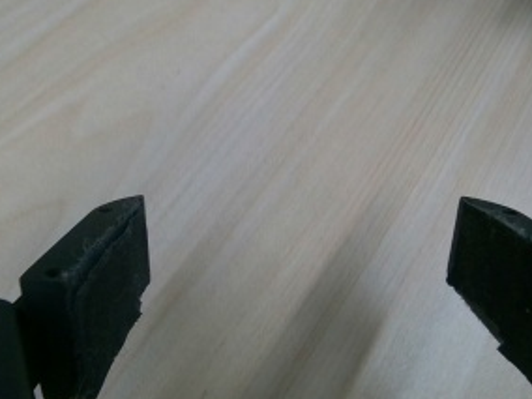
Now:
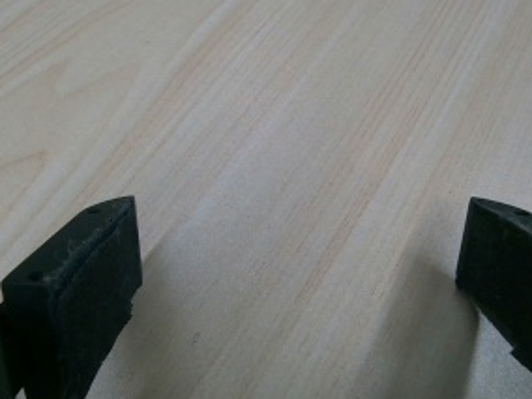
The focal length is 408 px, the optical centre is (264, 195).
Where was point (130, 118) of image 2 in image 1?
[145, 171]
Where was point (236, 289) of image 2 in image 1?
[240, 350]
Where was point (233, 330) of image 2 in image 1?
[236, 388]
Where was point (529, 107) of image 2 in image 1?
[508, 188]
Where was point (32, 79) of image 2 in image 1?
[49, 119]
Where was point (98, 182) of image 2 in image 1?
hidden
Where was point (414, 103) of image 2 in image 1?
[409, 176]
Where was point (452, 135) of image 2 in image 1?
[439, 212]
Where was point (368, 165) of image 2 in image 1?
[363, 237]
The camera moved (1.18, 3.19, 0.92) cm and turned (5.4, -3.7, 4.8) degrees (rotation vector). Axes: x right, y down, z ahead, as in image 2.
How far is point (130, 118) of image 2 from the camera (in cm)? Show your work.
In image 1: (145, 171)
Lens distortion: small
Without the rotation = (145, 171) rotated by (-5.4, 3.7, -4.8) degrees = (173, 218)
Shift in y = 218 - 118 = 100 px
Pixels from centre = 218 - 195 = 23 px
Depth = (focal length * move down - pixels from centre * move ahead) / shift = (408 * 3.19 - 23 * 0.92) / 100 = (1301.52 - 21.16) / 100 = 1280.36 / 100 = 12.8 cm
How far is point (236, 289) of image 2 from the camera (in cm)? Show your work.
In image 1: (240, 350)
Lens distortion: small
Without the rotation = (240, 350) rotated by (-5.4, 3.7, -4.8) degrees = (281, 396)
Shift in y = 396 - 289 = 107 px
Pixels from centre = 396 - 195 = 201 px
Depth = (focal length * move down - pixels from centre * move ahead) / shift = (408 * 3.19 - 201 * 0.92) / 107 = (1301.52 - 184.92) / 107 = 1116.6 / 107 = 10.4 cm
